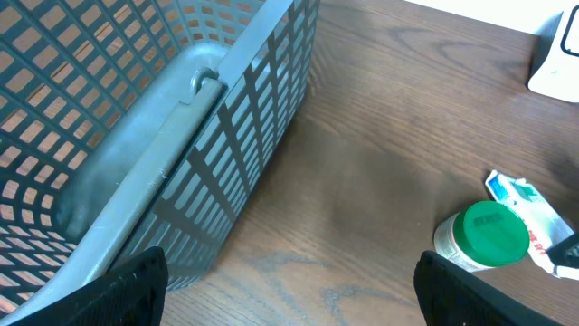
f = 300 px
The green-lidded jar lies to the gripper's right.
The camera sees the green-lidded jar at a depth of 297 millimeters.
